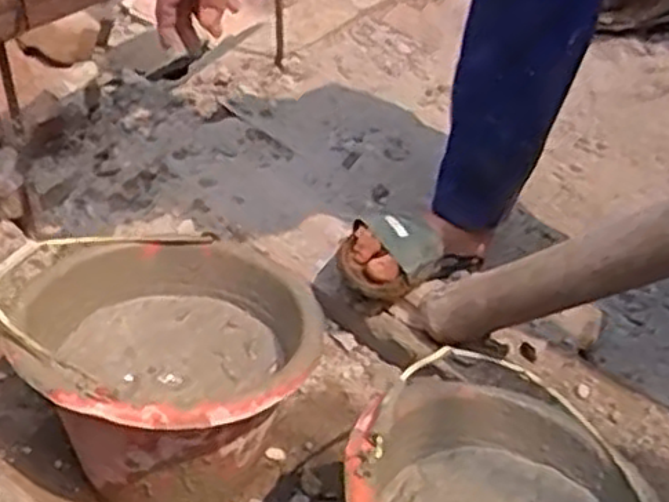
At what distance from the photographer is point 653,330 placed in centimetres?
123.8

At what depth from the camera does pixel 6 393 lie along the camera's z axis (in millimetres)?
960

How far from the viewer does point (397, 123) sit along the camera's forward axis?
1570 millimetres

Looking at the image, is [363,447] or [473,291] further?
[473,291]

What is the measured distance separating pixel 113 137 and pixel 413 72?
0.710 meters

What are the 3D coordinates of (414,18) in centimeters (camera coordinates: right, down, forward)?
(17.6, -51.6, 196.2)

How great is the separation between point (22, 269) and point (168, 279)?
0.266 metres

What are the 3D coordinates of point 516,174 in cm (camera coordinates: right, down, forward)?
(23.0, -9.7, 113.3)

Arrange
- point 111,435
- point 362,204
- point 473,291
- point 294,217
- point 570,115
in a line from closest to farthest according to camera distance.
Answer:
point 111,435
point 473,291
point 294,217
point 362,204
point 570,115

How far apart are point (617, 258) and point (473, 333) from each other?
20.9 centimetres

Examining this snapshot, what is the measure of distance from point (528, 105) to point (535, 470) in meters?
0.451

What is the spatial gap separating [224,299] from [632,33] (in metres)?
1.377

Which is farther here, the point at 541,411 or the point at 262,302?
the point at 262,302

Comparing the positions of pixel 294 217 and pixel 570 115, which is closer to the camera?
pixel 294 217

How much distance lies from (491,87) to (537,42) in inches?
2.93

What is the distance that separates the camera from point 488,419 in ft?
2.846

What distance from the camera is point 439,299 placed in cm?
111.3

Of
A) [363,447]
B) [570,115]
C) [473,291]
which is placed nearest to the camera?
[363,447]

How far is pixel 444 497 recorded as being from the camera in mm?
809

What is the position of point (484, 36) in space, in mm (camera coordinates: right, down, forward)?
(175, -251, 1039)

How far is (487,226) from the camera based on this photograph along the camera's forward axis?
1203mm

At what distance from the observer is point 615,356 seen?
47.65 inches

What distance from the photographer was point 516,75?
1.061 metres
